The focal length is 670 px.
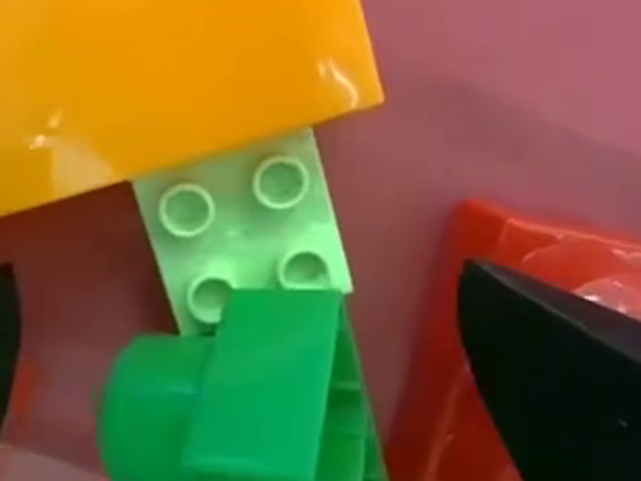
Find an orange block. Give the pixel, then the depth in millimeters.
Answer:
(81, 54), 91 millimeters

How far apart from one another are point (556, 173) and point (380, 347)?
5.1 centimetres

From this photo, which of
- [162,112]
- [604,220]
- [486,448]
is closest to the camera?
[162,112]

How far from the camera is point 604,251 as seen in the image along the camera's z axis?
129mm

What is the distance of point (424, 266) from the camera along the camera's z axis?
14.8cm

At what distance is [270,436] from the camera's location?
9.3cm

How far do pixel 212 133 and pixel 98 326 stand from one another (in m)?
0.060

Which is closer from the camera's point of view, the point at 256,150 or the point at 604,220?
the point at 256,150

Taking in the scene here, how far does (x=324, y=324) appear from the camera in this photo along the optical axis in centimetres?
10.7

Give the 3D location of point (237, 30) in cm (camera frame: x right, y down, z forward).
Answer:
(-1.2, -3.0, 9.5)

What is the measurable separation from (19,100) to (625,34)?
118mm

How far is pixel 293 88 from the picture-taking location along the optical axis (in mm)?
99

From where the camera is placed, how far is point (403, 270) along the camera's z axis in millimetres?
147

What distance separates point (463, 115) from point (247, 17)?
6.1 cm

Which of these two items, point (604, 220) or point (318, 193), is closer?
point (318, 193)

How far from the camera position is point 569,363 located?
0.089 m

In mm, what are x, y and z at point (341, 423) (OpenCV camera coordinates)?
(3, 30, 115)

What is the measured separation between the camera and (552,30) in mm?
141
